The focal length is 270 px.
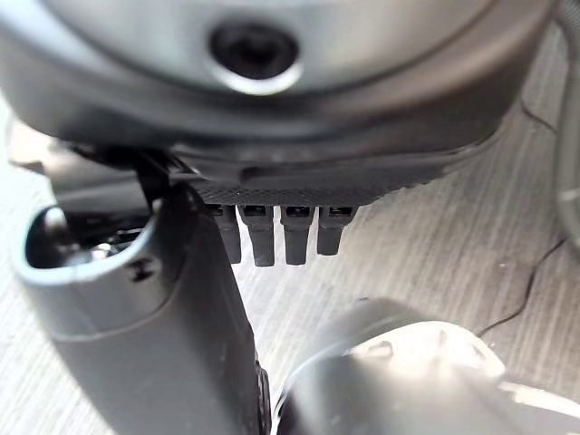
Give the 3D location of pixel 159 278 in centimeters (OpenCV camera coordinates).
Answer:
(-3.4, 1.4, 7.2)

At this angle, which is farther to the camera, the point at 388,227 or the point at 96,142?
the point at 388,227

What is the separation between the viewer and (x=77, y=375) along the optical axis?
8.0 centimetres

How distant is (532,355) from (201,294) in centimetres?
72.0

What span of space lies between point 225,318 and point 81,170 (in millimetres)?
64

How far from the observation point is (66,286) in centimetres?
6.7

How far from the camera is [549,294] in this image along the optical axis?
569 mm

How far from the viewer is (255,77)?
2.22 inches

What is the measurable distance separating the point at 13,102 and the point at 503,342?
731 millimetres

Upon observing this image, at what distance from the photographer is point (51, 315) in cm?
6.8

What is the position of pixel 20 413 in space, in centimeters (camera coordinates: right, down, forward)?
(-49.7, 34.6, 49.1)

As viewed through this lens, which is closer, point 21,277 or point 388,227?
point 21,277

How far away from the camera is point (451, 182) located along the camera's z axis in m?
0.624

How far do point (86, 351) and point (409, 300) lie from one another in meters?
0.564

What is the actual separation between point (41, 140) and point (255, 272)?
0.498 metres

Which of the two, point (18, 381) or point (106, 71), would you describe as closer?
point (106, 71)

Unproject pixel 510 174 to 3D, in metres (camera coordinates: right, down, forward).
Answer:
(0.511, -0.121, 0.630)

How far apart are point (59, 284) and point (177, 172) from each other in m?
0.039

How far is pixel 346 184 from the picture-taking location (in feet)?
0.276

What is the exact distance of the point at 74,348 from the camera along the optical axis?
73mm

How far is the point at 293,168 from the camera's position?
0.231ft
